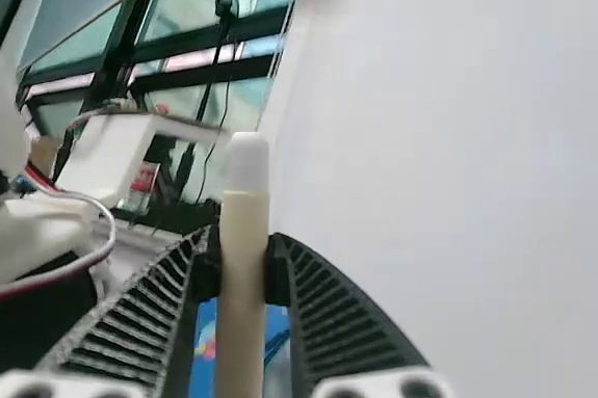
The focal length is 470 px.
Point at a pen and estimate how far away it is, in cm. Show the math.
Location: (242, 293)
Edge pixels: (221, 265), (263, 266)
Apparent size = √((263 - 221)² + (266 - 265)²) = 42 px
Real size ≈ 1.1 cm
Depth = focal length × real size / apparent size = 470 × 1.1 / 42 = 12.3 cm
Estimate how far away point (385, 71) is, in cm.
63.9
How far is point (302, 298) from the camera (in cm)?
9.9
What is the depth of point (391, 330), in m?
0.086
